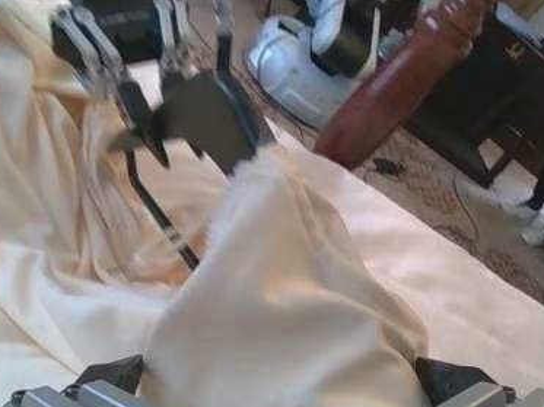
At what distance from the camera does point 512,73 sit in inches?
132.73

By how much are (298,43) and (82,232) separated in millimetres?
2235

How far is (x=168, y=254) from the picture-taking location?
46.1 centimetres

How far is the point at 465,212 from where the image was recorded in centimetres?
316.1

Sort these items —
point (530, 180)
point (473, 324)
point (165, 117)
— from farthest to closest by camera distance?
point (530, 180)
point (473, 324)
point (165, 117)

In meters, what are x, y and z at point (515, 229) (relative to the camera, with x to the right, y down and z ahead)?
(1.483, 0.163, 3.522)

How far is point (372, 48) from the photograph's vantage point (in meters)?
2.46

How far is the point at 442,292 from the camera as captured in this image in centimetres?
72.3

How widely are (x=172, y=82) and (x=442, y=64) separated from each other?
62.4cm

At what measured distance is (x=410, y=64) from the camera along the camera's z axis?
898 mm

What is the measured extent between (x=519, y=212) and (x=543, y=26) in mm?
1742

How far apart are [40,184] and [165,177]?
0.425ft

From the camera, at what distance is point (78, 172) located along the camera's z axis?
0.48 meters

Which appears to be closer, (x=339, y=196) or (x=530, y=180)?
(x=339, y=196)

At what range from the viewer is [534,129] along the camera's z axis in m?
3.88

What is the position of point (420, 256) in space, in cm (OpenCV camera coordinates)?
(19.6, 7.0, 76.0)

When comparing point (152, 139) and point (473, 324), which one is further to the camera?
point (473, 324)

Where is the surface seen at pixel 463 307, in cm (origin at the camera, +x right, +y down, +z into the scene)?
(24.4, 13.3, 73.2)

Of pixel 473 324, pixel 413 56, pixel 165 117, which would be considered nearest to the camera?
pixel 165 117

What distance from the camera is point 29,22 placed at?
50.0cm

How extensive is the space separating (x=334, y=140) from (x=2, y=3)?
590 mm

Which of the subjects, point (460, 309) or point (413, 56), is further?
point (413, 56)

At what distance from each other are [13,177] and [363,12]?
94.13 inches
